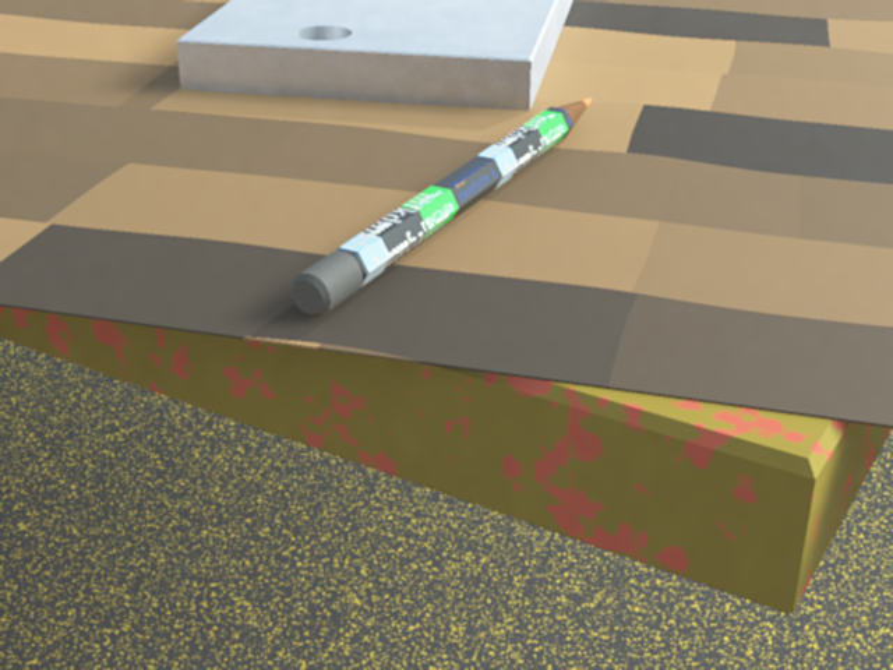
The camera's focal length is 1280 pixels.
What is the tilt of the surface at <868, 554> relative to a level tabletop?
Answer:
Approximately 0 degrees
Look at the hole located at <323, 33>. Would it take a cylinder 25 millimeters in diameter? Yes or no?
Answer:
No
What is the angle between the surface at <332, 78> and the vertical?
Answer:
Approximately 0 degrees
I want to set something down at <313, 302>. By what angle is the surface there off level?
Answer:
Approximately 90 degrees
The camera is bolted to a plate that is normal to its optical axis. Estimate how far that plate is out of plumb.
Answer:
Approximately 28 degrees
